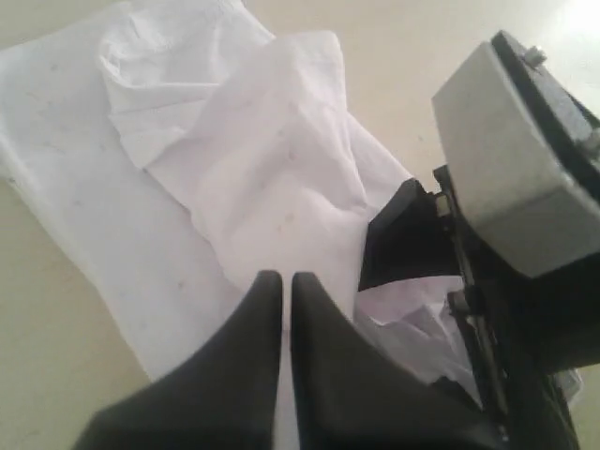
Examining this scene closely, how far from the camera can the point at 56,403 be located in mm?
223

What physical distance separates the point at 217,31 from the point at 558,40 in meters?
0.369

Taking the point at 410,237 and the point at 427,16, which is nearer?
the point at 410,237

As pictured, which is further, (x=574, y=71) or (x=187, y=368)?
(x=574, y=71)

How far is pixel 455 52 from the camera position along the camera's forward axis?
1.347ft

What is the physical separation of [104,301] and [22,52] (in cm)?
15.7

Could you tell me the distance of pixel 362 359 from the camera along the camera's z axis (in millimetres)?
75

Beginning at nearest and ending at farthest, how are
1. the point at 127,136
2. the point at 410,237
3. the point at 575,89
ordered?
1. the point at 410,237
2. the point at 127,136
3. the point at 575,89

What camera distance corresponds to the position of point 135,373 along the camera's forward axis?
0.239 metres

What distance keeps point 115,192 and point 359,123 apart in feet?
0.566

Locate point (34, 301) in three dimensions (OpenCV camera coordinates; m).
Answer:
(-0.132, 0.049, 0.234)

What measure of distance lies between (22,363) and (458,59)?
38.9 cm

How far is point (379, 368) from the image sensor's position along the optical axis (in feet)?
0.236

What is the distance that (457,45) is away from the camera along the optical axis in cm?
41.5

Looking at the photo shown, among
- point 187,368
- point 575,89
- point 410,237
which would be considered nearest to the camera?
point 187,368

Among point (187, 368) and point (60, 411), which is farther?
point (60, 411)

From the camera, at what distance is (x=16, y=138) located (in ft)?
0.846

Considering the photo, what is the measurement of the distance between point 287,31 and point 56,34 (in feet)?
0.507

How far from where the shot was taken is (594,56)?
50.4cm

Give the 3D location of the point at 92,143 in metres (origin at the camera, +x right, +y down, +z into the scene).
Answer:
(-0.120, -0.035, 0.272)

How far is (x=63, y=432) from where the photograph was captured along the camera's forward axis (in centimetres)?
22.0

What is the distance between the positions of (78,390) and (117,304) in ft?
0.144

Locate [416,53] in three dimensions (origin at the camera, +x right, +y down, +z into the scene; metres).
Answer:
(0.100, -0.127, 0.391)
